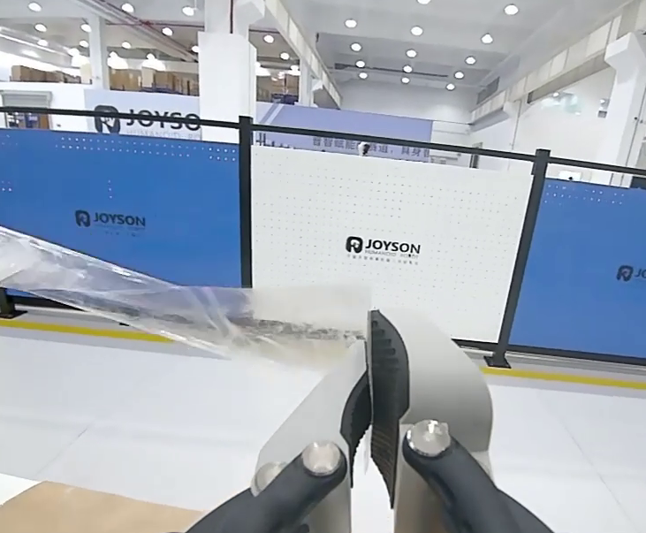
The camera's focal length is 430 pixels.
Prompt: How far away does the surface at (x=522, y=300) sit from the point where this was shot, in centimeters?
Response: Approximately 224.2 cm.

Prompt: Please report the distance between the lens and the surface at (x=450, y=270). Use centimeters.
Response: Roughly 228.0 cm from the viewpoint.

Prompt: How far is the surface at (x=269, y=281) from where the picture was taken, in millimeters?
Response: 2481 mm.

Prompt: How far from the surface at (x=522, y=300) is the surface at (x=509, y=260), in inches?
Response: About 9.8 in apart.

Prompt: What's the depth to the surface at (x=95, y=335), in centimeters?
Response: I'd say 252.1 cm.

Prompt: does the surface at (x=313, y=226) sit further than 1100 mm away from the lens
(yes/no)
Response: Yes.

